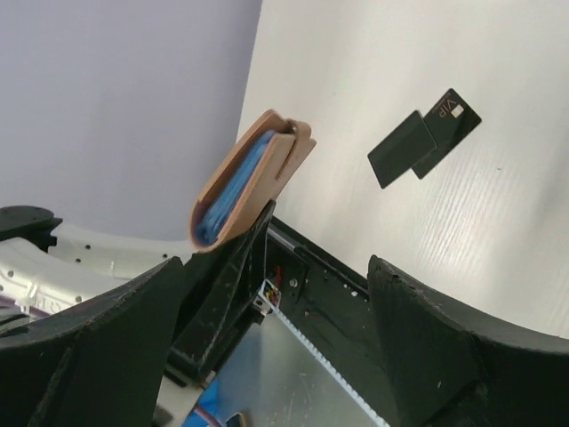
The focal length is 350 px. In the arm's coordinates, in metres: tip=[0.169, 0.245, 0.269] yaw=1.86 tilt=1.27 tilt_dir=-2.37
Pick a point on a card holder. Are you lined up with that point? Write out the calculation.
Card holder: pixel (289, 146)
Where the gripper would land, going straight down: (529, 265)
Error right in the picture ≈ -0.028 m
Error up in the picture ≈ 0.065 m
Picture right, in the arm's axes = (cos(yaw), sin(yaw)) = (cos(1.86), sin(1.86)) = (-0.285, 0.958)
Picture up, in the arm's axes = (-sin(yaw), cos(yaw)) = (-0.958, -0.285)
Move = error right * picture right + error up * picture up = -0.028 * (-0.285, 0.958) + 0.065 * (-0.958, -0.285) = (-0.054, -0.045) m
Goal = tip + move = (0.169, 0.245) + (-0.054, -0.045) = (0.115, 0.200) m
Distance to move = sqrt((-0.054)^2 + (-0.045)^2) = 0.070 m
Lined up (within 0.02 m)? 0.070 >= 0.02, so no
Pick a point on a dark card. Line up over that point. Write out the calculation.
Dark card: pixel (451, 119)
Where the gripper would land, going straight down: (529, 265)
Error right in the picture ≈ -0.057 m
Error up in the picture ≈ 0.147 m
Picture right, in the arm's axes = (cos(yaw), sin(yaw)) = (cos(1.86), sin(1.86)) = (-0.285, 0.958)
Picture up, in the arm's axes = (-sin(yaw), cos(yaw)) = (-0.958, -0.285)
Move = error right * picture right + error up * picture up = -0.057 * (-0.285, 0.958) + 0.147 * (-0.958, -0.285) = (-0.125, -0.097) m
Goal = tip + move = (0.169, 0.245) + (-0.125, -0.097) = (0.044, 0.148) m
Distance to move = sqrt((-0.125)^2 + (-0.097)^2) = 0.158 m
Already lined up (within 0.02 m)? 0.158 >= 0.02, so no
